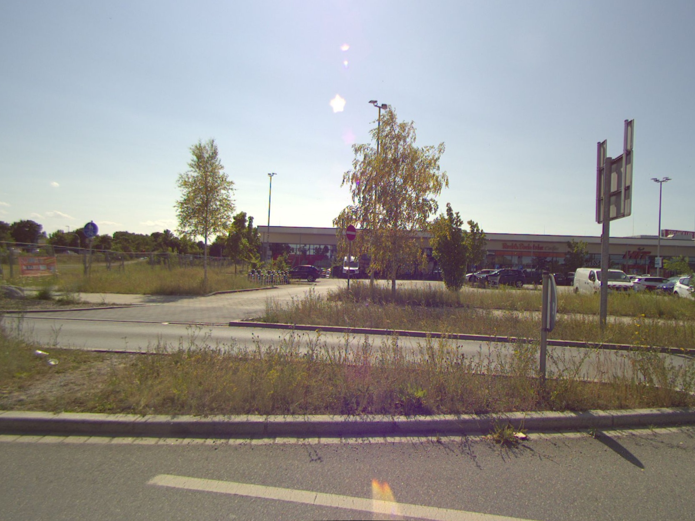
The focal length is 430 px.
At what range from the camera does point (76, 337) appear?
7.72m

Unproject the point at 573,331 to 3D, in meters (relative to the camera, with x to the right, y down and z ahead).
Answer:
(4.96, 1.50, 9.19)

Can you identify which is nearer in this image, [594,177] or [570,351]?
[570,351]

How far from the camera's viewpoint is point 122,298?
14.7m

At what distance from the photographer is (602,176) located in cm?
1014

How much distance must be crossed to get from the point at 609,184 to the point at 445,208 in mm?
12888

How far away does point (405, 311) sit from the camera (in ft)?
35.8

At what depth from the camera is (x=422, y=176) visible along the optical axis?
1818 centimetres

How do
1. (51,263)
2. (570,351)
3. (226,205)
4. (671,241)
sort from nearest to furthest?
1. (570,351)
2. (226,205)
3. (51,263)
4. (671,241)

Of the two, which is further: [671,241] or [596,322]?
[671,241]

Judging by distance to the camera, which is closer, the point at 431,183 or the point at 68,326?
the point at 68,326

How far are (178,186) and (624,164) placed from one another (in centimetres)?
1779

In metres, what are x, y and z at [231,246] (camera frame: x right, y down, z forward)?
(-9.06, -1.04, 34.00)

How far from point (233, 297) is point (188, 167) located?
791cm

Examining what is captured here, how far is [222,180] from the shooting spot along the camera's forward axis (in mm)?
20383

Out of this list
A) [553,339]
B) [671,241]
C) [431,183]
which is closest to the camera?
[553,339]

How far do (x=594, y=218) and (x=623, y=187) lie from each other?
5.60 ft

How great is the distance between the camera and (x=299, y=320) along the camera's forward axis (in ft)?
34.0

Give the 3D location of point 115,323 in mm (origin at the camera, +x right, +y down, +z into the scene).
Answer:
(-5210, 1354, 9814)

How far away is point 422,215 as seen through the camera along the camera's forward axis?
1677cm

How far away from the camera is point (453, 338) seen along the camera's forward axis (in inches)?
346

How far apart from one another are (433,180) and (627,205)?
29.1 feet

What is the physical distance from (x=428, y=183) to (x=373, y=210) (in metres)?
2.93
